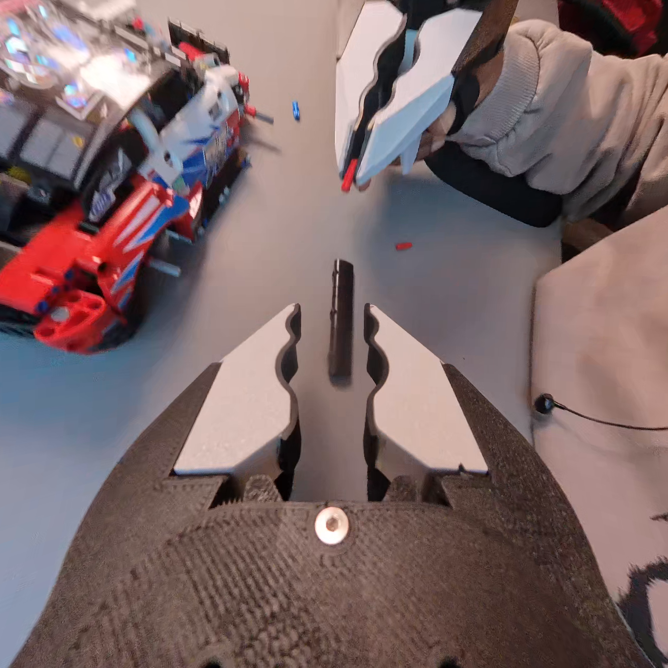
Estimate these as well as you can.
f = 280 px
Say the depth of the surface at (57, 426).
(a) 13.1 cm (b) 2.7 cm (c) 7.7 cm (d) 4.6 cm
(a) 13.1 cm
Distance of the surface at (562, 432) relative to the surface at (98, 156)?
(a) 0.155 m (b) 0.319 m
(b) 0.319 m
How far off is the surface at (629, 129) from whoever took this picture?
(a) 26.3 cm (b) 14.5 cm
(a) 26.3 cm
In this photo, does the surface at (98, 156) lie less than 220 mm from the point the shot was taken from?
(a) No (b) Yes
(b) Yes
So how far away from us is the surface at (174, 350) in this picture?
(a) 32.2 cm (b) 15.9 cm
(b) 15.9 cm
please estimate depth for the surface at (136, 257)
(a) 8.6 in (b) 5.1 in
(b) 5.1 in
